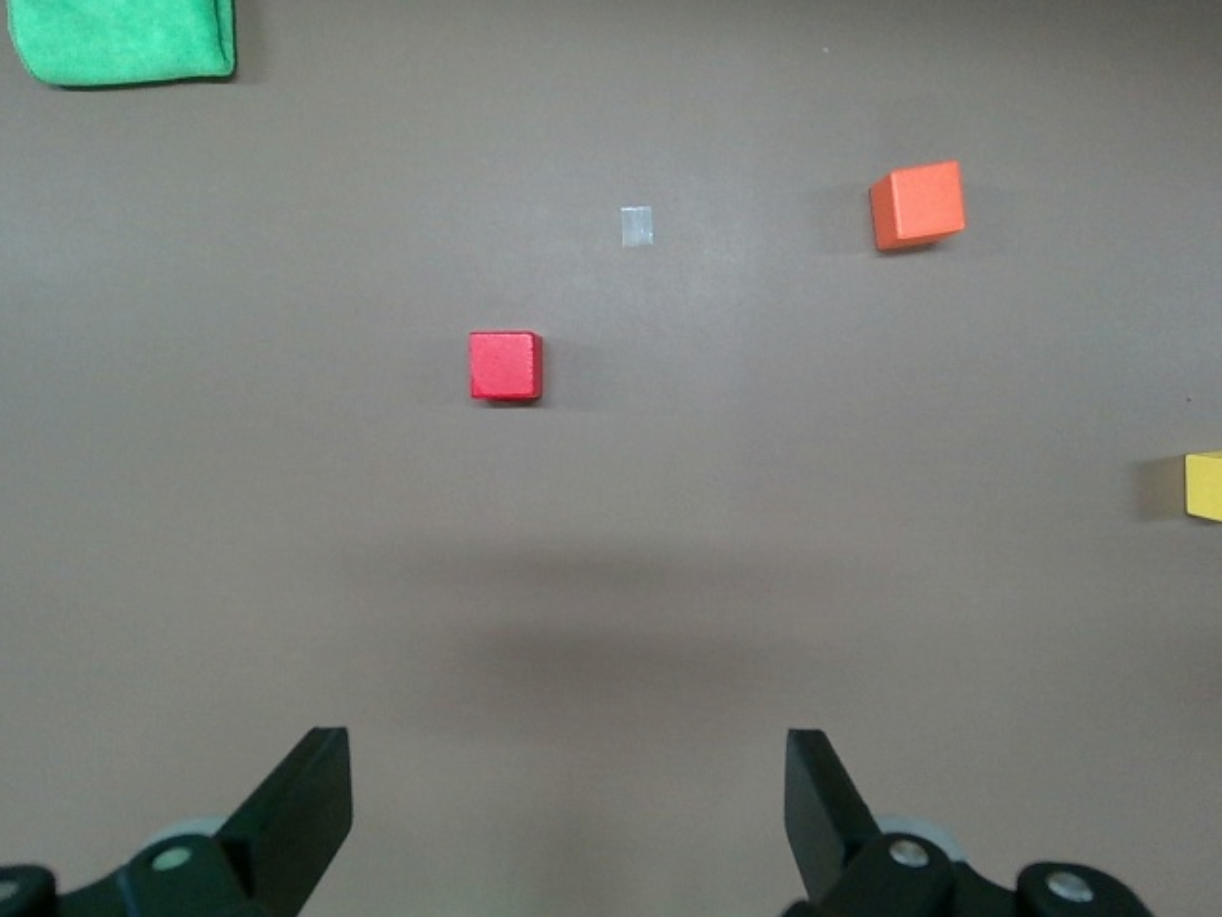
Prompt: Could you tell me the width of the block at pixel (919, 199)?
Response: Roughly 0.062 m.

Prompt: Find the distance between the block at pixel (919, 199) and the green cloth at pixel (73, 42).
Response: Roughly 0.644 m.

